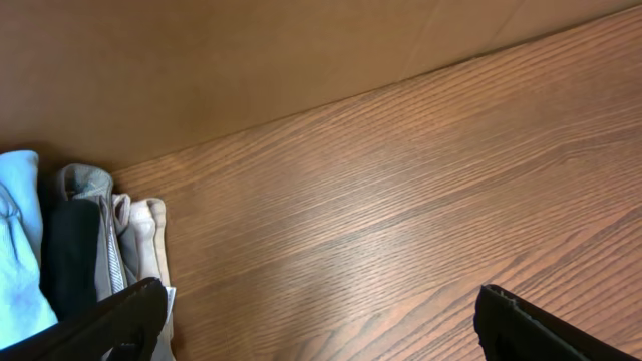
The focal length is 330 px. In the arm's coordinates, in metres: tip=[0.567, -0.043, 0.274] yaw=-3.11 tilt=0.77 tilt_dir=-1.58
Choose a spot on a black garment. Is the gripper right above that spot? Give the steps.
Black garment: pixel (72, 217)
Spot straight below the gripper: (311, 290)
Offset right in the image ≈ -0.197 m
Offset up in the image ≈ 0.055 m
Image right, in the arm's axes = (cos(yaw), sin(yaw)) = (cos(-3.11), sin(-3.11)) = (-1.000, -0.032)
Image up, in the arm's axes = (-sin(yaw), cos(yaw)) = (0.032, -1.000)
Move = offset right × image right + offset up × image up = -0.197 × (-1.000, -0.032) + 0.055 × (0.032, -1.000) = (0.199, -0.049) m
New position = tip + move = (0.567, -0.043) + (0.199, -0.049) = (0.766, -0.092) m
Distance to move = √(0.199² + (-0.049)²) = 0.205 m
Lined up (within 0.02 m)? 0.205 ≥ 0.02, so no
